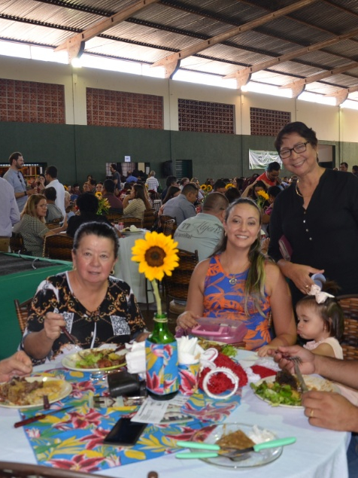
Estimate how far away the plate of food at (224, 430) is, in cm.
124.1
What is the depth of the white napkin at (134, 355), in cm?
160.6
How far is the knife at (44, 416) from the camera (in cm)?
142.5
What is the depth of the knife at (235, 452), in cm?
119.9
